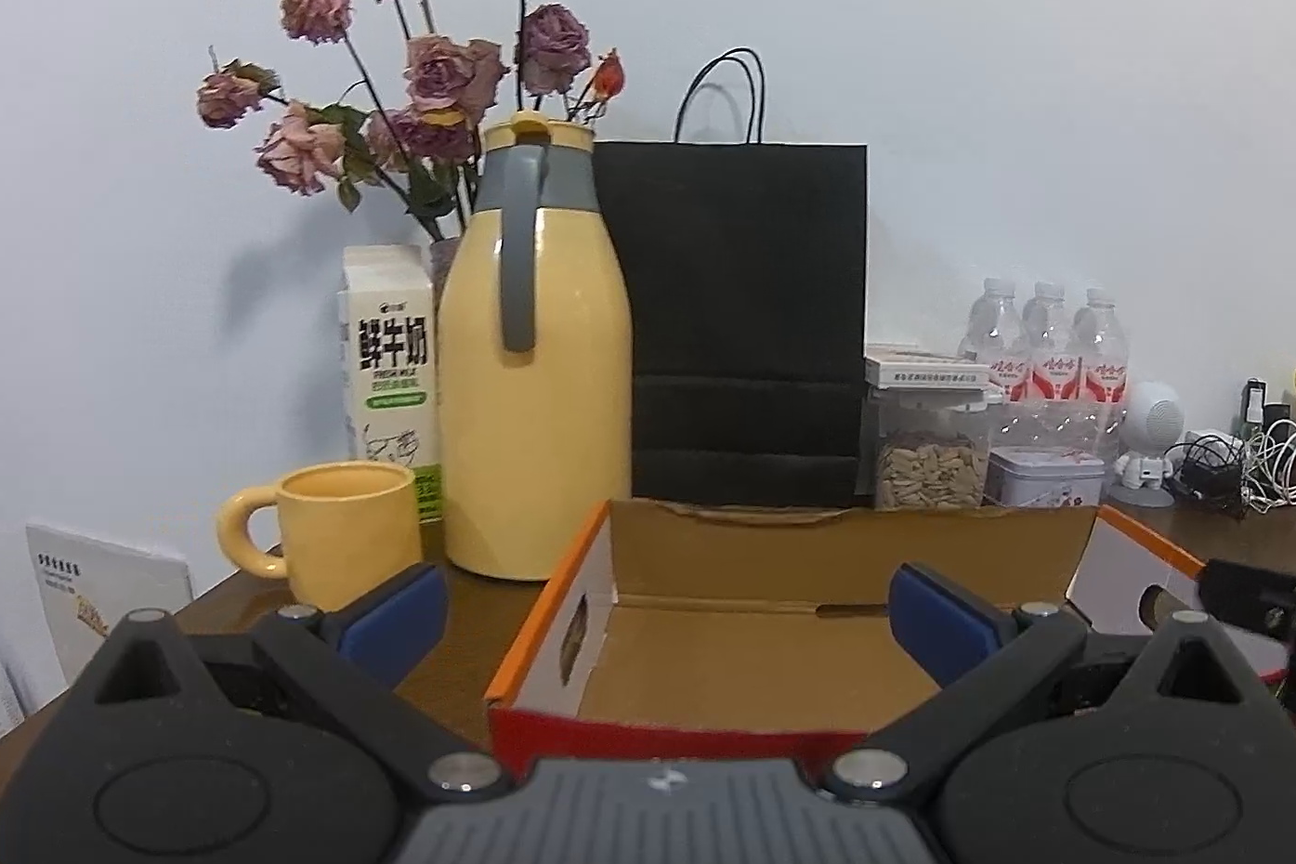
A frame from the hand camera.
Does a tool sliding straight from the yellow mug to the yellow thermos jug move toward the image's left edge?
no

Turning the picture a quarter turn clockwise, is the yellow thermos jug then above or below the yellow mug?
below

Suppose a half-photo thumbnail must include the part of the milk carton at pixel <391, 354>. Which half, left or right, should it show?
left

